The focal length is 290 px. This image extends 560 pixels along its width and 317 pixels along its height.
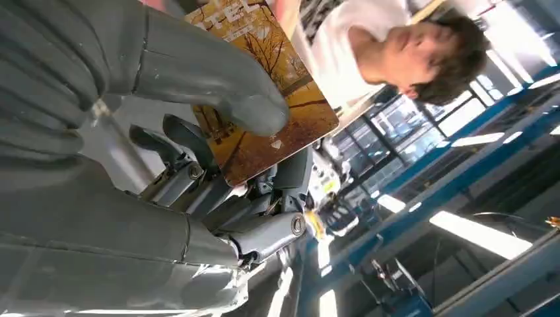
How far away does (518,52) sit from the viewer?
508.1cm

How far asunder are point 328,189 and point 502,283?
1.36 m

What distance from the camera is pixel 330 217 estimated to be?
2041mm

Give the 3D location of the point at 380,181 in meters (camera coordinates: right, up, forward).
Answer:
(1.967, -0.424, 5.632)

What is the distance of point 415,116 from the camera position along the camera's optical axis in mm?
5478

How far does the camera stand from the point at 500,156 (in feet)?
12.36

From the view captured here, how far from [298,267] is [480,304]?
3664 mm

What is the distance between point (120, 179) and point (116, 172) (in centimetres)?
4.7

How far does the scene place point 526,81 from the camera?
16.943 ft

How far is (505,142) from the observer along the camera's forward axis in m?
3.73

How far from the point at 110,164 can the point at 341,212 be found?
4.799ft

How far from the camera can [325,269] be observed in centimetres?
415.5

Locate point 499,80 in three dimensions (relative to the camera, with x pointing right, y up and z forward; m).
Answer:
(4.086, 1.497, 5.268)

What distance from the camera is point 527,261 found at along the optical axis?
1.91 meters

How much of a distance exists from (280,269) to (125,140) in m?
4.24

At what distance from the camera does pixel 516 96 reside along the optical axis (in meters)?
5.24

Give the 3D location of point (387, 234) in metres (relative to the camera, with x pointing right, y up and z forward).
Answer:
(1.506, -1.041, 3.986)
